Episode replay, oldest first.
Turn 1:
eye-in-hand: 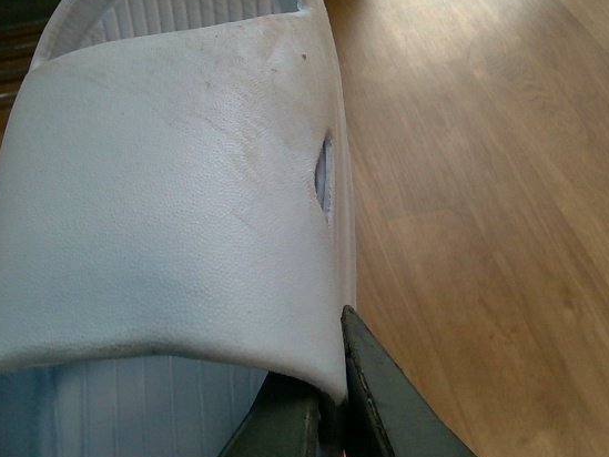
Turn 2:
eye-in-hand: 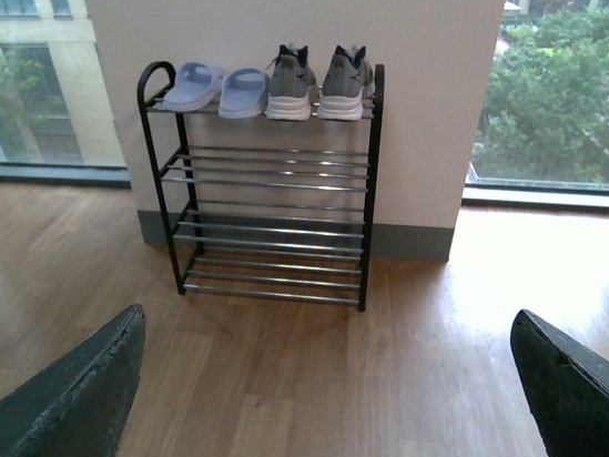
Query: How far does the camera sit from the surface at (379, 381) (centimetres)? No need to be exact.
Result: 100 centimetres
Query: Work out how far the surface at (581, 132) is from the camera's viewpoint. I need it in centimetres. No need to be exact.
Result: 144 centimetres
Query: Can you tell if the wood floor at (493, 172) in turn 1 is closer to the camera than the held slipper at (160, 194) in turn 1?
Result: no
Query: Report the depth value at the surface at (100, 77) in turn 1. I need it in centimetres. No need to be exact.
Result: 9 centimetres
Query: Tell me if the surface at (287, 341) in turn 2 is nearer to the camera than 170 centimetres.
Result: yes
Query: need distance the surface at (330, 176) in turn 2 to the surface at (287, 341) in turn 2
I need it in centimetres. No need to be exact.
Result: 43 centimetres
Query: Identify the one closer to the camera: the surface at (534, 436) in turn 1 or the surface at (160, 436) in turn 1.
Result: the surface at (160, 436) in turn 1
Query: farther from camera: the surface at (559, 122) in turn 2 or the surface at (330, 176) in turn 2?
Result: the surface at (559, 122) in turn 2
